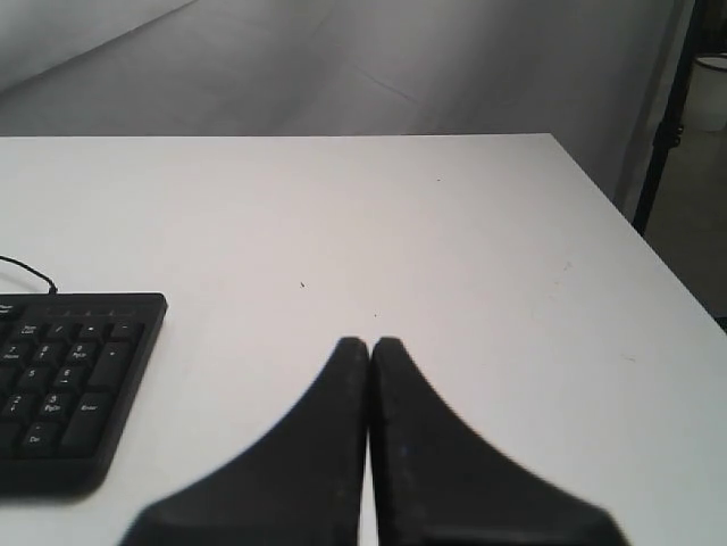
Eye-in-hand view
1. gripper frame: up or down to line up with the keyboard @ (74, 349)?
down
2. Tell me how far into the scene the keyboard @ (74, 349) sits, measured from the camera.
33.7cm
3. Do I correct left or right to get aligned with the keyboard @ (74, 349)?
left
